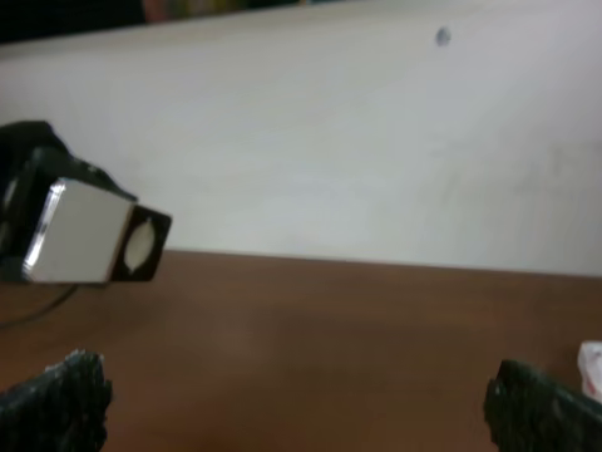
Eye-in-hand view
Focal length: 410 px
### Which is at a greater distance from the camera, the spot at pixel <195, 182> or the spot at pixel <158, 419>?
spot at pixel <195, 182>

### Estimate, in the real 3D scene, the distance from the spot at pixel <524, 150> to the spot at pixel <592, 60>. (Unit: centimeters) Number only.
12.4

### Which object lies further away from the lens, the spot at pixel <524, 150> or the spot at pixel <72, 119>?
spot at pixel <72, 119>

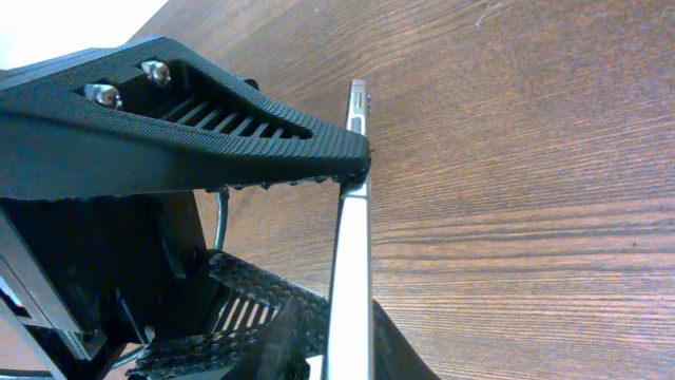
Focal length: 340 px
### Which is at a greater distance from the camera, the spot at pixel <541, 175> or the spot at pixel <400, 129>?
spot at pixel <400, 129>

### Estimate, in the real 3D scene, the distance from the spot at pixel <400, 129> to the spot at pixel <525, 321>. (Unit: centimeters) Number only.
15.4

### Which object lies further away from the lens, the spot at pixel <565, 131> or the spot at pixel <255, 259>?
spot at pixel <255, 259>

